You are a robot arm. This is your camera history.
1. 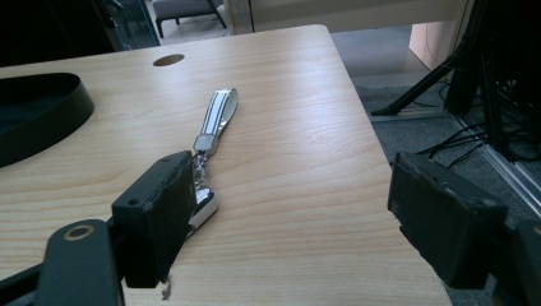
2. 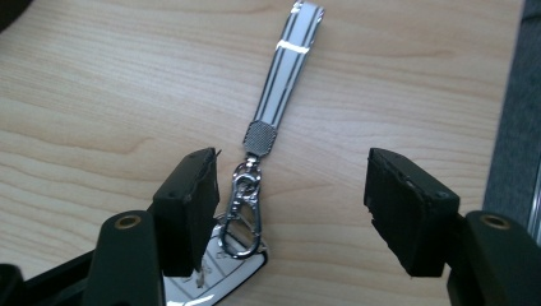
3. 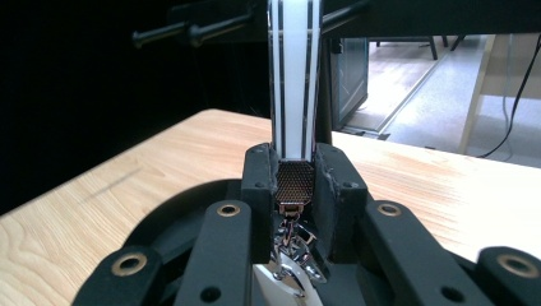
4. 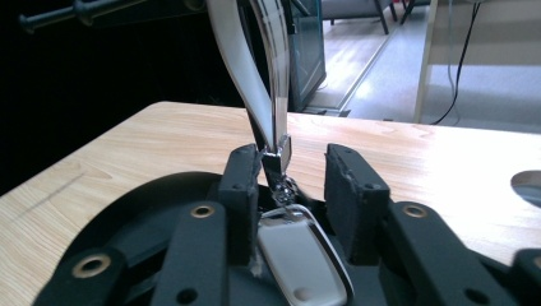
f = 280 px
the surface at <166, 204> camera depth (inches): 10.7
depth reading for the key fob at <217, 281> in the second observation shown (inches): 6.0
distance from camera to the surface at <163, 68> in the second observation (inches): 6.5
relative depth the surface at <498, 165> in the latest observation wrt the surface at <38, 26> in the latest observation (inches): 3.9
